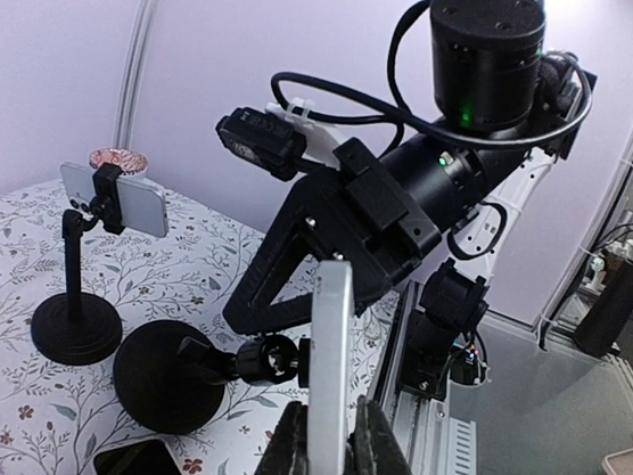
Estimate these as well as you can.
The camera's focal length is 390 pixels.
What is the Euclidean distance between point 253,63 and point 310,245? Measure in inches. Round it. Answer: 25 inches
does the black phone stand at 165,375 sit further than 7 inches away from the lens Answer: Yes
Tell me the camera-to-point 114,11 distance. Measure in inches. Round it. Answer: 25 inches
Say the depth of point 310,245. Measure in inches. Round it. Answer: 7 inches
